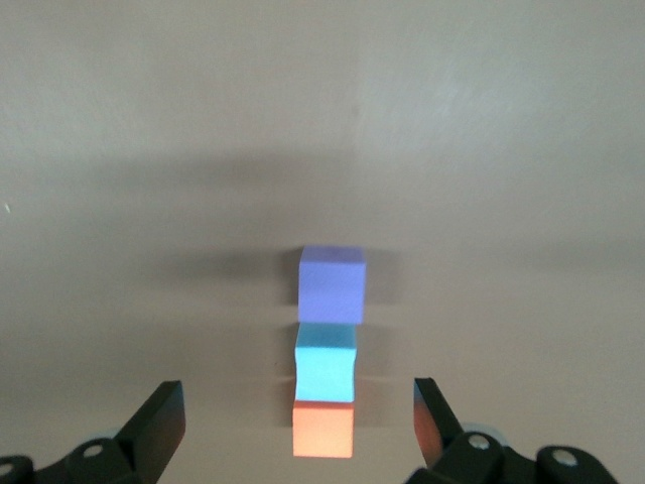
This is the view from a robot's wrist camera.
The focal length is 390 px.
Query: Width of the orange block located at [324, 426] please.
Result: The orange block located at [324, 426] is approximately 62 millimeters in width.
